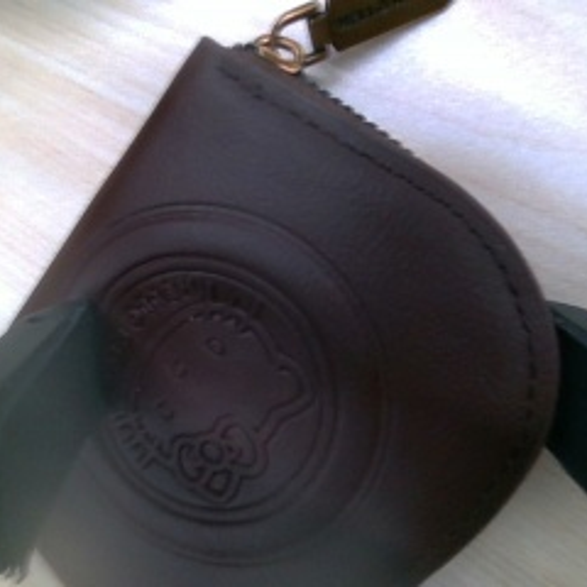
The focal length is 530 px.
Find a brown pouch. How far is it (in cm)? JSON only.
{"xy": [314, 446], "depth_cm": 8.7}
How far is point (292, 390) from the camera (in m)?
0.086
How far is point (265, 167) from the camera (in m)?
0.081
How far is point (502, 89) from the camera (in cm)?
9.2
